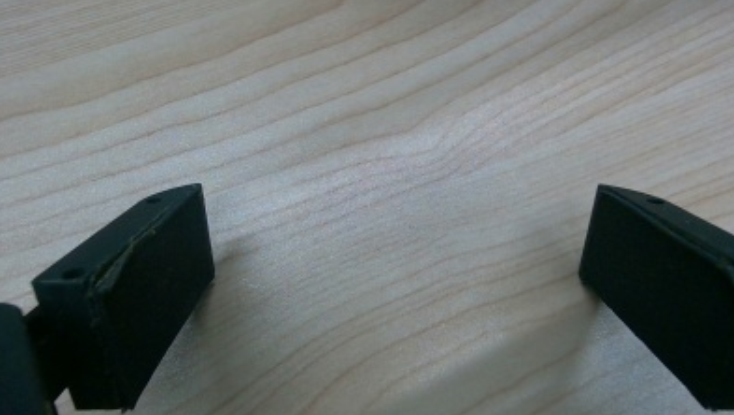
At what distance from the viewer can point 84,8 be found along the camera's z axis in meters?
0.170

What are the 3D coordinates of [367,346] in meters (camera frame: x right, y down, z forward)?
(0.000, 0.041, 0.119)

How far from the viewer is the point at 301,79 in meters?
0.154

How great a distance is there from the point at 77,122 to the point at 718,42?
0.833ft

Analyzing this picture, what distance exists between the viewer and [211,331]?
0.391 feet

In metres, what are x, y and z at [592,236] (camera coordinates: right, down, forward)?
(0.054, 0.007, 0.097)

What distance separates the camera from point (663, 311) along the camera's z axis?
78 mm

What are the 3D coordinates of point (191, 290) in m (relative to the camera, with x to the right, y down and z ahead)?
(-0.038, 0.018, 0.088)

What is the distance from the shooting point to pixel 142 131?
0.145 metres

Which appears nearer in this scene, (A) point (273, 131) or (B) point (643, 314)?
(B) point (643, 314)

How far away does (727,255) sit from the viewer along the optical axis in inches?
2.61

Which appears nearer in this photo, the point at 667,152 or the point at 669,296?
the point at 669,296

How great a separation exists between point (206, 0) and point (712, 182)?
0.679ft

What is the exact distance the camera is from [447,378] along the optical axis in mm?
116

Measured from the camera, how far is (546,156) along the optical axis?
0.145m

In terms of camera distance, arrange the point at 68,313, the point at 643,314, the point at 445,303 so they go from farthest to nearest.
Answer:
the point at 445,303 > the point at 643,314 > the point at 68,313

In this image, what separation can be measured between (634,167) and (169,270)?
151 mm

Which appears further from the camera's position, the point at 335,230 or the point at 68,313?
the point at 335,230

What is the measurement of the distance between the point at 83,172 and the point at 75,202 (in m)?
0.011

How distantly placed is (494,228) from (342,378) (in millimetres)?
67

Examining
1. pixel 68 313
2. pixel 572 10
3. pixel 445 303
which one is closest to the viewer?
pixel 68 313

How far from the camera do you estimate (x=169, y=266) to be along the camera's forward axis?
0.080 m

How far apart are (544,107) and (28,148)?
18.9 centimetres
